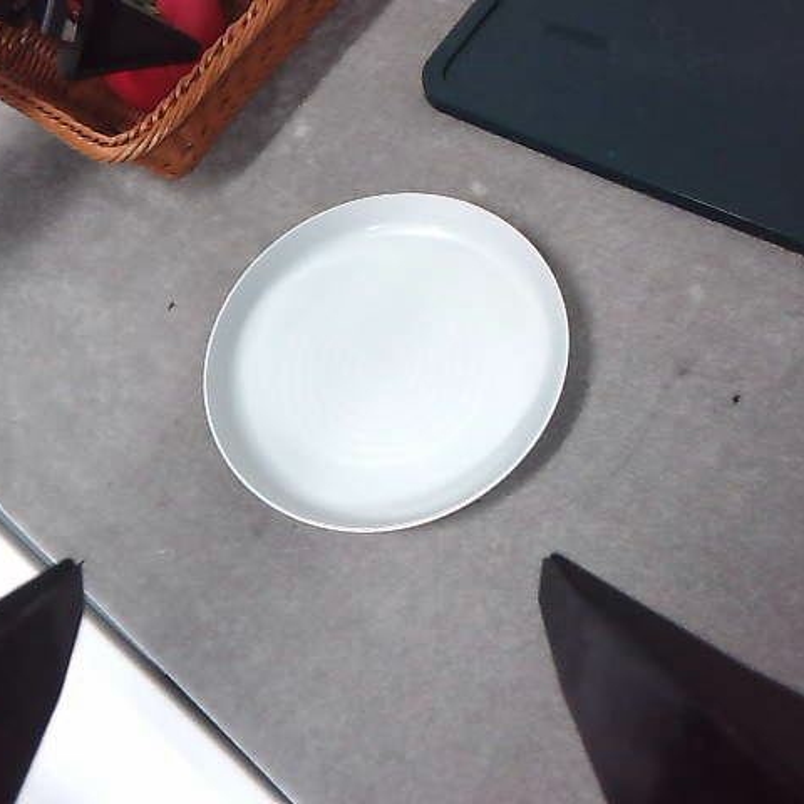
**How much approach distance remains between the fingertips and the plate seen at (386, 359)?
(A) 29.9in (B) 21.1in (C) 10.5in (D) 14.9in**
(C)

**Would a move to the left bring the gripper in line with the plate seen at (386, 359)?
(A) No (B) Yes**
(A)

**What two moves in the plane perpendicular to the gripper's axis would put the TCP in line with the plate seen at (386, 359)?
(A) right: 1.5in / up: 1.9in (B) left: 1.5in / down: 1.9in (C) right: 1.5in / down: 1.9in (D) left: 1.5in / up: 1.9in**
(C)

